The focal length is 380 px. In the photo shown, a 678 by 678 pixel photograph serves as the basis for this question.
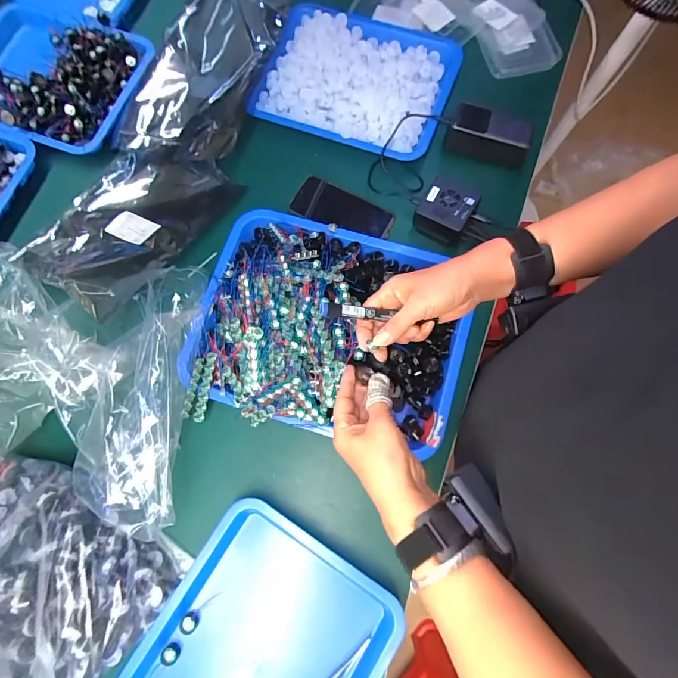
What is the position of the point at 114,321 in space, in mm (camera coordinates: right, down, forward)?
(-305, -24, 513)

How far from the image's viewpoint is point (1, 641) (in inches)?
16.37

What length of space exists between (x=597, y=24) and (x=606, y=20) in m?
0.015

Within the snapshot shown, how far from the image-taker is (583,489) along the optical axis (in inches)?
8.35

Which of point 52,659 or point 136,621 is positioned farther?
point 136,621

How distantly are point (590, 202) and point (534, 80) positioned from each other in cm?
48.1

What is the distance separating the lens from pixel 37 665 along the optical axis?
0.401 meters

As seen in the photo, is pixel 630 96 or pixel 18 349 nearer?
pixel 18 349

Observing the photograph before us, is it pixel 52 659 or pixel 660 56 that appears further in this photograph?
pixel 660 56

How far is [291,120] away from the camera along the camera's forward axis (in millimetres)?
631

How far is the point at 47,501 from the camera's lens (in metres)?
0.446

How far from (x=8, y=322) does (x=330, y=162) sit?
0.572 m

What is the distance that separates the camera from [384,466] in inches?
12.84

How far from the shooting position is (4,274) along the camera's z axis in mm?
595

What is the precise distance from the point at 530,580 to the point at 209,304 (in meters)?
0.483

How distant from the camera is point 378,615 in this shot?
1.578 ft

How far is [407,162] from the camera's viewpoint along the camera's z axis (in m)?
0.621

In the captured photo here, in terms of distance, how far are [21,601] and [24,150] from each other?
66.9cm

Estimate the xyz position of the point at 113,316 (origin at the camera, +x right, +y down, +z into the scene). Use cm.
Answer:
(-30.8, -3.1, 51.5)

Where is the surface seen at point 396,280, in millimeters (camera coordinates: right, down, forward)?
(59, -61, 390)

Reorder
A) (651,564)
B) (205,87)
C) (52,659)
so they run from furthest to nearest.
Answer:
1. (205,87)
2. (52,659)
3. (651,564)

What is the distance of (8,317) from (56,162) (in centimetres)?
27.2

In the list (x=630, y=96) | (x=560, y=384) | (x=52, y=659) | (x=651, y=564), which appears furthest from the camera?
(x=630, y=96)
